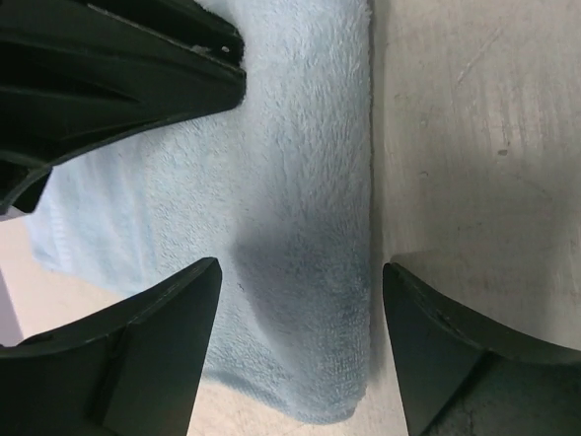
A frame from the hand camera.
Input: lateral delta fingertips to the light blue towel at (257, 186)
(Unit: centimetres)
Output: Left 1.8 cm.
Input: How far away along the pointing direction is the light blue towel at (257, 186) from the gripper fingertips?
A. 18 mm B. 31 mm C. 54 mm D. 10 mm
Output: B
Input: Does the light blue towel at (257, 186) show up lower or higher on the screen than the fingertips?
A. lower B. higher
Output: B
